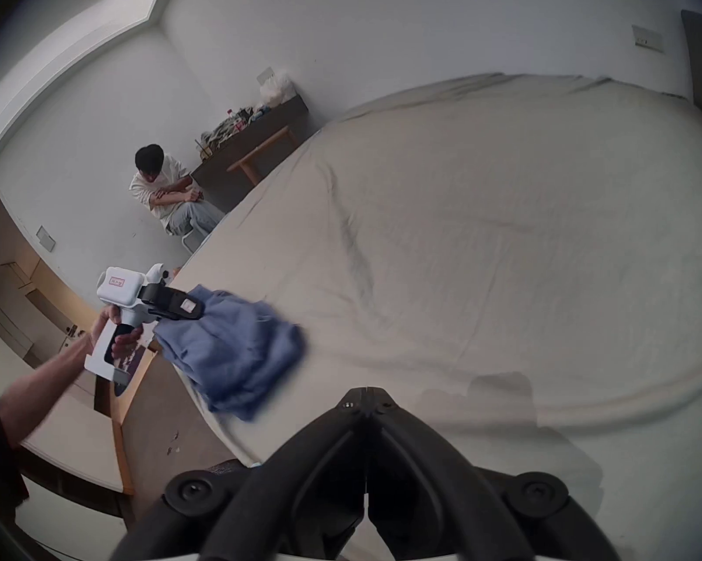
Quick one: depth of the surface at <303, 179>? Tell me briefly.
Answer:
0.699m.
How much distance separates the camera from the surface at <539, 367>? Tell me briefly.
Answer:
It's roughly 0.158m from the lens.
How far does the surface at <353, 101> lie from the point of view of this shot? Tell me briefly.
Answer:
Close to 1.245m.
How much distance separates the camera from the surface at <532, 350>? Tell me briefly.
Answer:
Around 0.170m.
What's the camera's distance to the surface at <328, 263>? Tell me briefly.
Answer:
It's roughly 0.374m from the lens.
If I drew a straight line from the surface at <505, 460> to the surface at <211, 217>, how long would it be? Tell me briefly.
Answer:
Around 1.636m.
